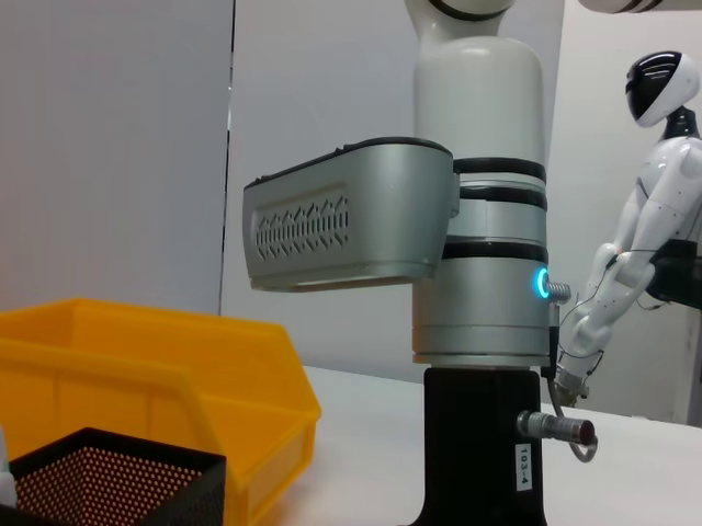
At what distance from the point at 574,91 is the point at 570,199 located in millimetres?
378

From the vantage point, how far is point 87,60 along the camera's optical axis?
23.61 inches

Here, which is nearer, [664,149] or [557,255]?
[664,149]

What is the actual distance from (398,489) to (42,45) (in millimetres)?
452

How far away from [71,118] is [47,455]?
1.276 feet

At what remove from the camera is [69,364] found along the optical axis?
0.387 metres

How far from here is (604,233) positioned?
237.6 cm

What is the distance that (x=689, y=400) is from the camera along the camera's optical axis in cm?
197.4

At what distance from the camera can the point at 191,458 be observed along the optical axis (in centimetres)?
28.4

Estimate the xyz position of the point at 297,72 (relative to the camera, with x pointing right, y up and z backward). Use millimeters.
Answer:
(-57, 239, -828)

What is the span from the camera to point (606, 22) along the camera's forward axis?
7.563ft

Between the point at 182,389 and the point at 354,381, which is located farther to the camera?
the point at 354,381

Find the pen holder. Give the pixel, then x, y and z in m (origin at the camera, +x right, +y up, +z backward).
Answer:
[111,477], at (-0.102, -0.093, -0.296)

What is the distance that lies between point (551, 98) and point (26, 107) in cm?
54.4

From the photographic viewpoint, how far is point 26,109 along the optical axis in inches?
21.13

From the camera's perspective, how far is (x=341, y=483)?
1.679 ft

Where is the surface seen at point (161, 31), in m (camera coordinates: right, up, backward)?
(-0.190, 0.246, -0.704)

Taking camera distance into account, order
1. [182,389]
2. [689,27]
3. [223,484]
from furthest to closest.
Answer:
[689,27]
[182,389]
[223,484]
